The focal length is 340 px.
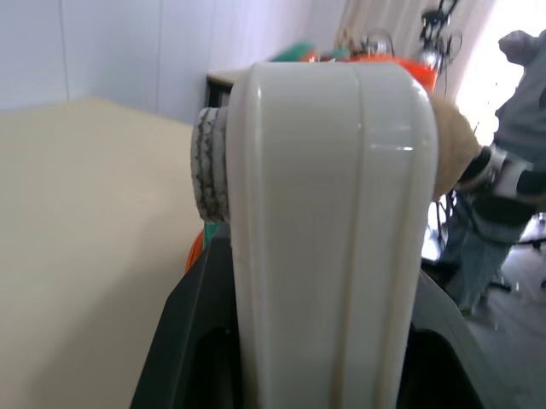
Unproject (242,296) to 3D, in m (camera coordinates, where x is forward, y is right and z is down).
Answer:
(0.057, -0.005, 0.015)

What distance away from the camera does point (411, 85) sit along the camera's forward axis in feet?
0.184

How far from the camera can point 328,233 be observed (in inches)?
2.18

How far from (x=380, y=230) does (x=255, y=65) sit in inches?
1.39

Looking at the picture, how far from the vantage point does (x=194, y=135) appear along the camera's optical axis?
0.204ft

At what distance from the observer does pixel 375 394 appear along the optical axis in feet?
0.195

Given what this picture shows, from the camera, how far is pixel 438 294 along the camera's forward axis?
0.223ft

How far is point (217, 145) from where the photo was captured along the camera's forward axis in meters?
0.060

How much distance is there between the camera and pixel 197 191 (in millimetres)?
62

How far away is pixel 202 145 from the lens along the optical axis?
0.199ft

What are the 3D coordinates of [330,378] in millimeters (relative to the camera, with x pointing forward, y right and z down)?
(59, 10, 30)

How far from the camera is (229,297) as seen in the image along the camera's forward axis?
62 mm

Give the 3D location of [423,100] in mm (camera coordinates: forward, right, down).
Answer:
(55, 25, -18)
